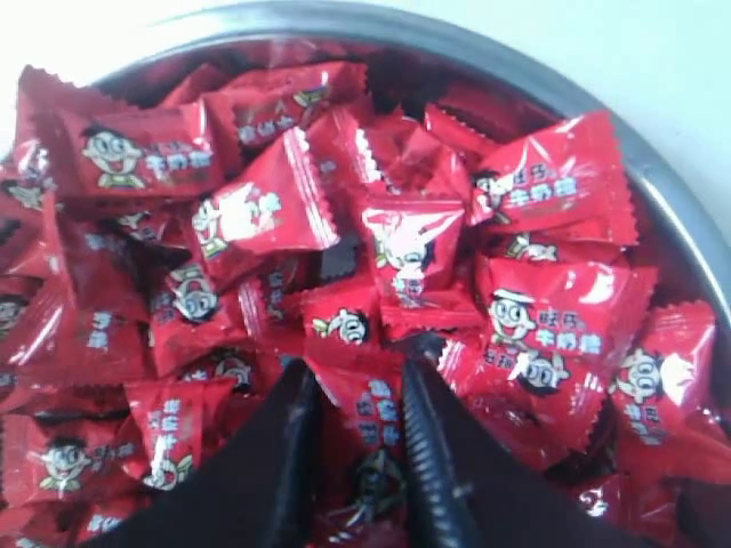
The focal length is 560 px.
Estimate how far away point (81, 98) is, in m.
0.130
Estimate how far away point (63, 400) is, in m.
0.152
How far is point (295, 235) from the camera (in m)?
0.134
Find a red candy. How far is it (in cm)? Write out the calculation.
Pixel: (272, 210)
Opposite edges: (194, 231), (318, 185)
Size in the image = sqrt((318 - 194)^2 + (231 - 185)^2) = 132 px
Physical size ≈ 3.4 cm
Distance = focal length * physical size / size in the image = 560 * 3.4 / 132 = 14.4 cm
